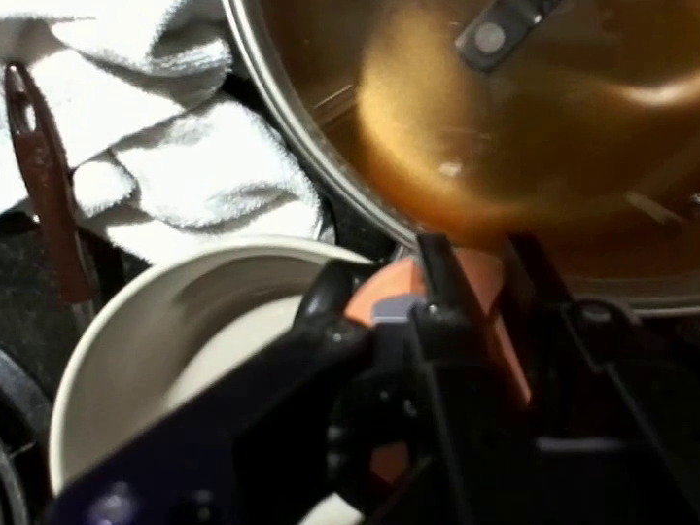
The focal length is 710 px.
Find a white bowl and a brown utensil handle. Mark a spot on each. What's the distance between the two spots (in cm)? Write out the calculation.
White bowl: pixel (204, 307), depth: about 30.4 cm
Brown utensil handle: pixel (35, 135), depth: about 28.6 cm
Offset across the image: about 9.6 cm
Depth offset = 30.4 - 28.6 = 1.8 cm
Straight-line distance = sqrt(offset across the image^2 + depth offset^2) = sqrt(9.6^2 + 1.8^2) = 9.8 cm
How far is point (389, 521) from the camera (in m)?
0.08
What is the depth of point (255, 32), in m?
0.22
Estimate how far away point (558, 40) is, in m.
0.29
